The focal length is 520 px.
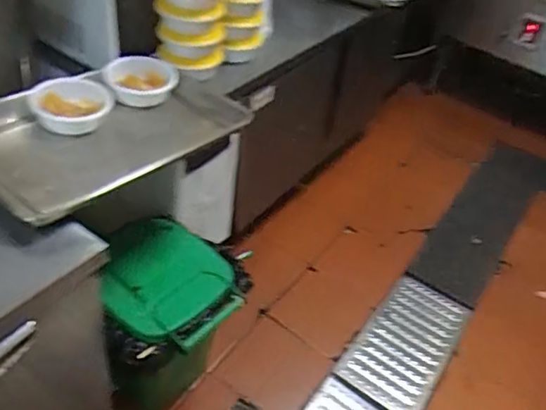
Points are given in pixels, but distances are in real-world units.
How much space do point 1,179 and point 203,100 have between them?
0.509 meters

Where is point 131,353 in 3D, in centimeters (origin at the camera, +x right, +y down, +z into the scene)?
(-32.9, 34.5, 121.6)

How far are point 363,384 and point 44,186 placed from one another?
1.241m

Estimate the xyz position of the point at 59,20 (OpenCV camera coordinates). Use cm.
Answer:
(-55.0, -47.5, 134.9)

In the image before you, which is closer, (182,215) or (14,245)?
(14,245)

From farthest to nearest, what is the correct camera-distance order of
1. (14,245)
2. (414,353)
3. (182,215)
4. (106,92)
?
1. (414,353)
2. (182,215)
3. (106,92)
4. (14,245)

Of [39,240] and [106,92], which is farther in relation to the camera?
[106,92]

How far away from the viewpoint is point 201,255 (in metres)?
1.433

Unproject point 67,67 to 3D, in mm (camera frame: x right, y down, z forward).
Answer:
(-557, -371, 1422)

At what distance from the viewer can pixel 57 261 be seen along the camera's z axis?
94.6 centimetres

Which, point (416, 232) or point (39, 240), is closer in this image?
point (39, 240)

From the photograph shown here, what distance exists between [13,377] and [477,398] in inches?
60.05

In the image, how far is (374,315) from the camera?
210.1 cm

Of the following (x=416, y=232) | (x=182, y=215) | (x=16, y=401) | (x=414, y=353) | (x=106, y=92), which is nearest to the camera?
(x=106, y=92)

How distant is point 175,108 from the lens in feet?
4.424

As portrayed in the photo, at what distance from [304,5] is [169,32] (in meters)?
0.735

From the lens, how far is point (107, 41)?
137.4 centimetres

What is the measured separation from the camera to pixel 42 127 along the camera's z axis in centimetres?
118.4

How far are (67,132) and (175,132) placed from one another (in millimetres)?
256

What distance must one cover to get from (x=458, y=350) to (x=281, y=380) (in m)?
0.741

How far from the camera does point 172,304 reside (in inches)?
52.19

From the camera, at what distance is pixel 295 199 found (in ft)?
7.621

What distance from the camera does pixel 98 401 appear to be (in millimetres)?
1395
